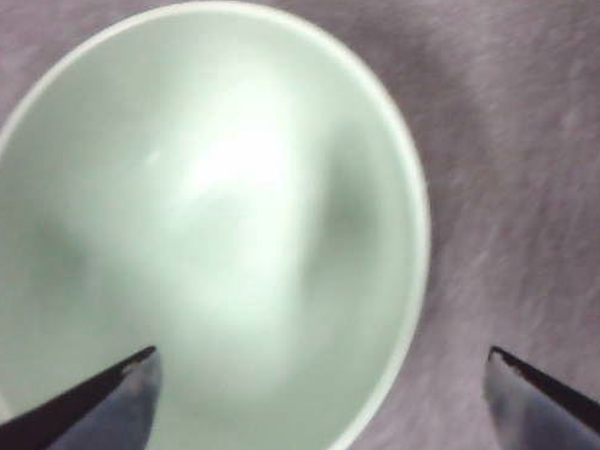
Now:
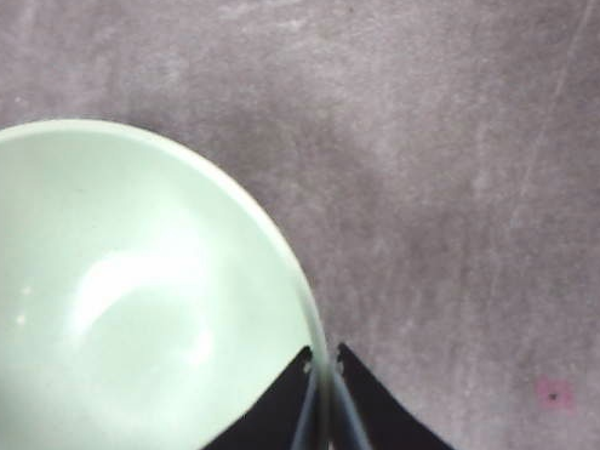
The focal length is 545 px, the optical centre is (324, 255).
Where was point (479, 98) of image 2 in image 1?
[575, 35]
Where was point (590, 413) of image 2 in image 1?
out of view
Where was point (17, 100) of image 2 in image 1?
[112, 11]
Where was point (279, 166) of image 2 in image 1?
hidden
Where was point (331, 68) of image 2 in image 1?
out of view
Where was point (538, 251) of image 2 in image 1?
out of view
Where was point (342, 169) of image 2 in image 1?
[429, 98]
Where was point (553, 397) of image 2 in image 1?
out of view
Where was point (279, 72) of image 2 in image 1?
out of view
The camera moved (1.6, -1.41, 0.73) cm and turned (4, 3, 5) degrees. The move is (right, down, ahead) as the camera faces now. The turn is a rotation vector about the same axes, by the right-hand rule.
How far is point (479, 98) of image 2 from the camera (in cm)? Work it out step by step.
In image 1: (575, 35)
Lens distortion: small
Without the rotation = (575, 35) rotated by (-4, -3, -5) degrees = (518, 64)
Disparity in x = 518 - 479 = 39 px
Pixels from centre = 518 - 324 = 194 px
Depth = (focal length * move right - pixels from centre * move ahead) / disparity = (545 * 1.6 - 194 * 0.73) / 39 = (872 - 141.62) / 39 = 730.38 / 39 = 18.7 cm
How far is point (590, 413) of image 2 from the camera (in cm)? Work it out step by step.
In image 1: out of view, so can't triangulate
Depth by eye ~ 16.3 cm
